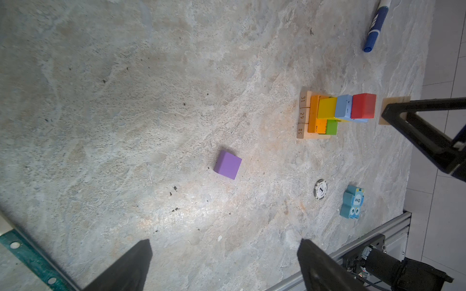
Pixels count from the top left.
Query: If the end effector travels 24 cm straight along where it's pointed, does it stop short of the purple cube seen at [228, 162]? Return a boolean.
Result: false
